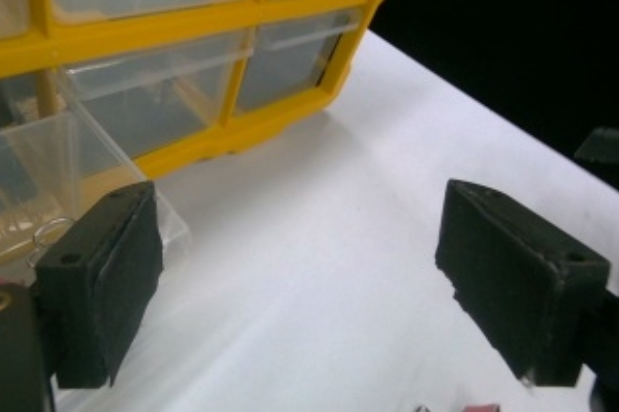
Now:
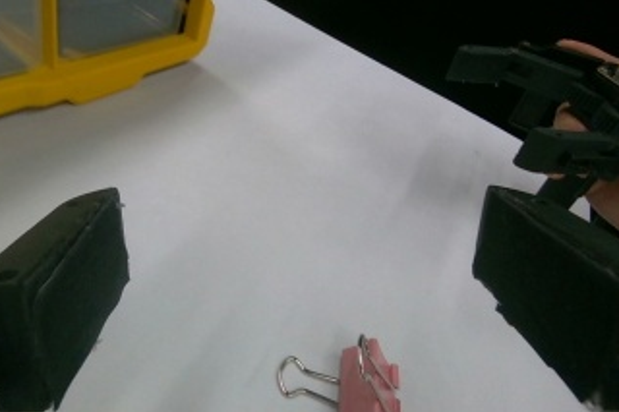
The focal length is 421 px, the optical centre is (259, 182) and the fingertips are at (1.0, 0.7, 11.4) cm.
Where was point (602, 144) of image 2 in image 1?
out of view
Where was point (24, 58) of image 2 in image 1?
[205, 120]
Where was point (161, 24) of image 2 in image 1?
[304, 80]
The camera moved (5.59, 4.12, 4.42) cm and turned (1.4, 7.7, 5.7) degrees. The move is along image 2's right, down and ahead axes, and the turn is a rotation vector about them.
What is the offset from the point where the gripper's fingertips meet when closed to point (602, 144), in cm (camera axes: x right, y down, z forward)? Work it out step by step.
Match in image 1: out of view, so can't triangulate
Depth by eye ≈ 20.8 cm
Right of the camera ≈ 17.1 cm
Down from the camera ≈ -1.9 cm
From the fingertips = (right, down, depth) − fingertips = (17.1, -1.9, 20.8) − (1.0, 0.7, 11.4) = (16.1, -2.6, 9.4) cm
Would the fingertips close on that exact spot? no
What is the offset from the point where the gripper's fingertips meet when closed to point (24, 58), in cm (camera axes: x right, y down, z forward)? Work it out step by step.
Match in image 1: (205, 120)
Lens distortion: small
With the camera's turn undone = (205, 120) rotated by (-1.4, -7.7, -5.7) degrees = (141, 138)
Shift in x = 141 − 24 = 117 px
Pixels from centre = 141 − 259 = -118 px
Depth = (focal length × move right − pixels from centre × move ahead) / shift = (421 × 5.59 − (-118) × 4.42) / 117 = (2353.39 − (-521.56)) / 117 = 2874.95 / 117 = 24.6 cm
Right of the camera ≈ -13.9 cm
Down from the camera ≈ -7.3 cm
From the fingertips = (right, down, depth) − fingertips = (-13.9, -7.3, 24.6) − (1.0, 0.7, 11.4) = (-14.9, -8.0, 13.2) cm
Would the fingertips close on that exact spot? no
